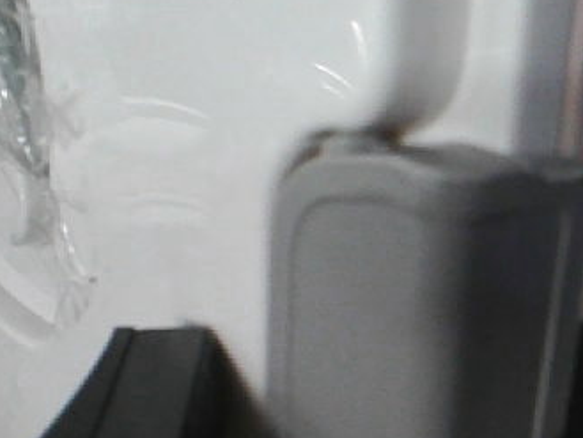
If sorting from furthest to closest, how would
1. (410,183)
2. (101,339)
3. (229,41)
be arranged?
(101,339)
(229,41)
(410,183)

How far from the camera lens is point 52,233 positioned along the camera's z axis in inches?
6.46

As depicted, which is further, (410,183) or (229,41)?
(229,41)

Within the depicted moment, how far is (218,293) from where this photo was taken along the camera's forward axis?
0.116 metres

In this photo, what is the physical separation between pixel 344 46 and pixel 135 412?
4.3 centimetres

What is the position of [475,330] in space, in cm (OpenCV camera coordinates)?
(1.7, 1.0, 8.0)

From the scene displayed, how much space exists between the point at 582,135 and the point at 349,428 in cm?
3.9

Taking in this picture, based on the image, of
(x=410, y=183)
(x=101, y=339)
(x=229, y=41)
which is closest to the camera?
(x=410, y=183)

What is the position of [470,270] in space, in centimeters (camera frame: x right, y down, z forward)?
(1.6, 0.5, 7.7)

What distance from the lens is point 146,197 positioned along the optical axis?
13.2 cm

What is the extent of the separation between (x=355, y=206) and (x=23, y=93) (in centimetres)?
9.2

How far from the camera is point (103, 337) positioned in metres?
0.157

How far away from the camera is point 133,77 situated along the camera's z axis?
12.5 cm

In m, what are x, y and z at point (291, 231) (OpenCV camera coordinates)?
(0.000, 0.001, 0.091)

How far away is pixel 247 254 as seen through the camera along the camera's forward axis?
0.359 feet

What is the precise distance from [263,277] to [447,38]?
3.7cm

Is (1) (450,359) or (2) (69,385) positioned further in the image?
(2) (69,385)

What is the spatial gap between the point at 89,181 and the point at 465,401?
0.084m

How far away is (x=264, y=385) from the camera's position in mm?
103

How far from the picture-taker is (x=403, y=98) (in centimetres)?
8.8

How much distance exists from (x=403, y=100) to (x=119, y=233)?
0.067 m

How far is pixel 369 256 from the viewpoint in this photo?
8.3 cm

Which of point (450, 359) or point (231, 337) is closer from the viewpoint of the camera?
point (450, 359)
